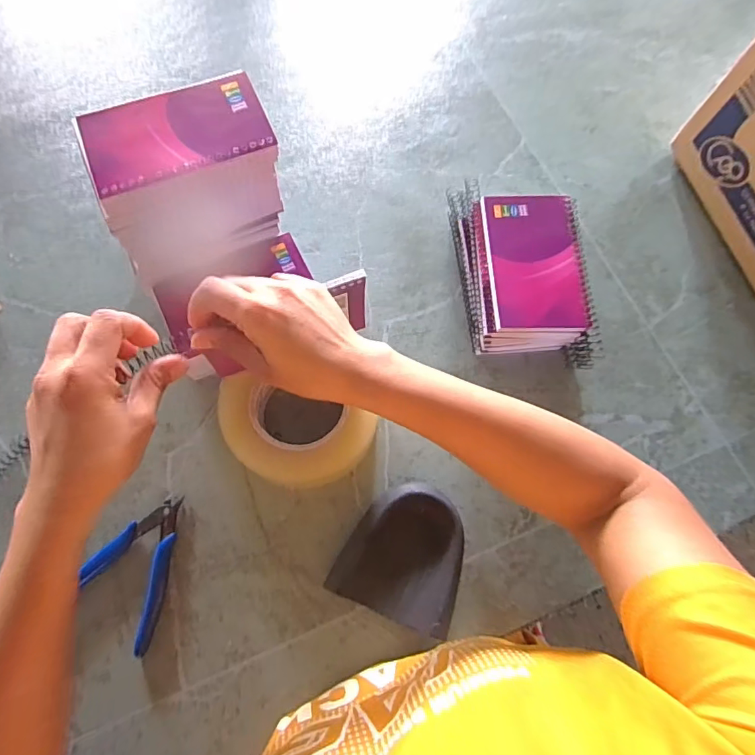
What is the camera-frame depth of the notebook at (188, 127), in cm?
35.7
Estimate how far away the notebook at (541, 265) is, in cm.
41.9
